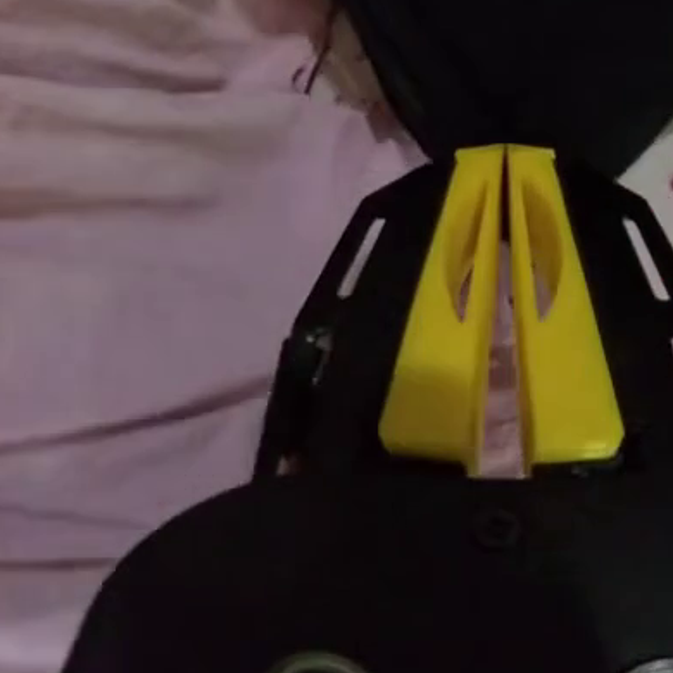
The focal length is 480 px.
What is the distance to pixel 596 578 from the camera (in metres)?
0.047

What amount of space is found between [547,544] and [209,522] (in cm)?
4.0

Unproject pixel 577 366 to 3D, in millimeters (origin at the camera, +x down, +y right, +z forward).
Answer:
(6, 35, 69)

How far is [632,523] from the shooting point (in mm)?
49

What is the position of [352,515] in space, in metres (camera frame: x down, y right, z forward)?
(0.022, 0.001, 0.060)

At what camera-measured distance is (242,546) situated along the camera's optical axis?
6.1 centimetres

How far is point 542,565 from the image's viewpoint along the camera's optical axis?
5.0 centimetres

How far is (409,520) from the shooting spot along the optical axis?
5.7 cm

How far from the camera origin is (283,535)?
0.060 metres

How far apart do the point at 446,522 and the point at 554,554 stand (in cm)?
1.3

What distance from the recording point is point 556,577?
4.9cm

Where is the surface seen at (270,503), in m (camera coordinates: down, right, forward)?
(0.021, -0.009, 0.063)

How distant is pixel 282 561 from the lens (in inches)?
2.31

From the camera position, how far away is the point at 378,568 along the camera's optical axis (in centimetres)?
5.5
